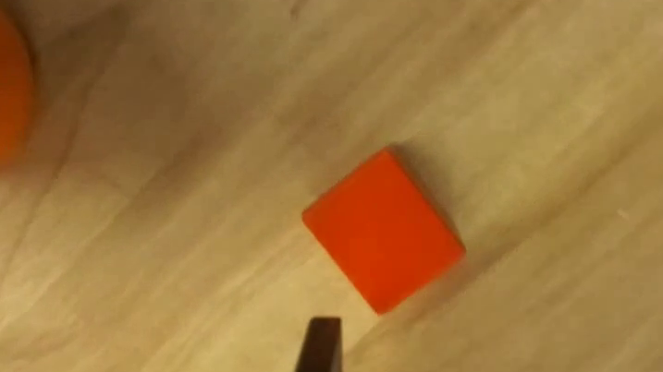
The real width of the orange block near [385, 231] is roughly 28 millimetres.
